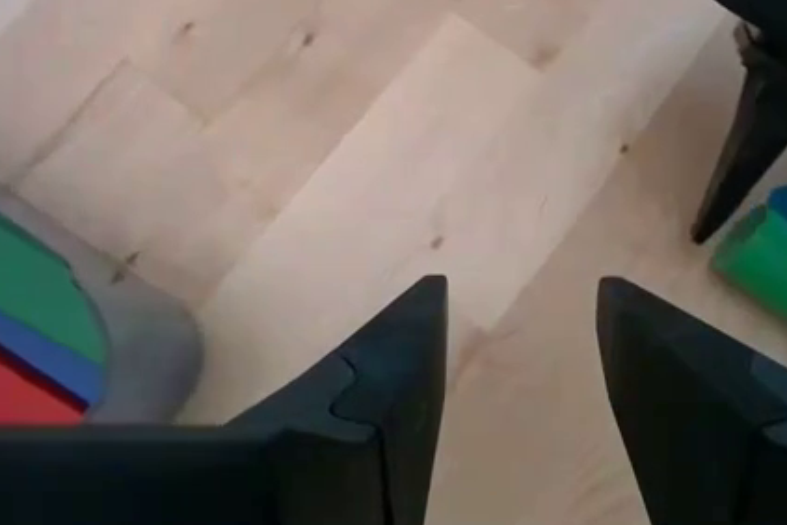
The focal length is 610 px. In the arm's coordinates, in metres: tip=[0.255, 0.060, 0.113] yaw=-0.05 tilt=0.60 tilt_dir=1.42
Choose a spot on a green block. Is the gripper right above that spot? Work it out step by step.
Green block: pixel (771, 257)
Where the gripper would land: (470, 338)
Offset right in the picture ≈ 0.104 m
Offset up in the picture ≈ 0.027 m
Picture right, in the arm's axes = (cos(yaw), sin(yaw)) = (cos(-0.05), sin(-0.05)) = (0.999, -0.050)
Picture up, in the arm's axes = (-sin(yaw), cos(yaw)) = (0.050, 0.999)
Move = offset right × picture right + offset up × picture up = 0.104 × (0.999, -0.050) + 0.027 × (0.050, 0.999) = (0.105, 0.022) m
New position = tip + move = (0.255, 0.060) + (0.105, 0.022) = (0.360, 0.082) m
Distance to move = √(0.105² + 0.022²) = 0.107 m
Lined up (within 0.02 m)? 0.107 ≥ 0.02, so no
